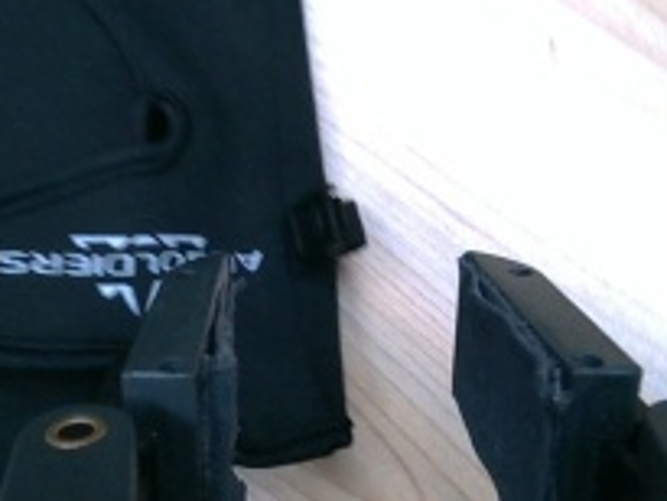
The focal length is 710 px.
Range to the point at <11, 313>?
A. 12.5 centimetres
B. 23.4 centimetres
A
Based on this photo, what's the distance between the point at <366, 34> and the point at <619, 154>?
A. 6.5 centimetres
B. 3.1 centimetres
A
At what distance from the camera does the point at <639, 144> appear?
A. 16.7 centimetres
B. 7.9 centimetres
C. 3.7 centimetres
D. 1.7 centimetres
A
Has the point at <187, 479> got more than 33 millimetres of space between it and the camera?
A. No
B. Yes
B
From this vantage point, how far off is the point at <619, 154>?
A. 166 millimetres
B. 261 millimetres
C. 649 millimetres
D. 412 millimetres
A
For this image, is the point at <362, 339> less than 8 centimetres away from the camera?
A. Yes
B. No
B
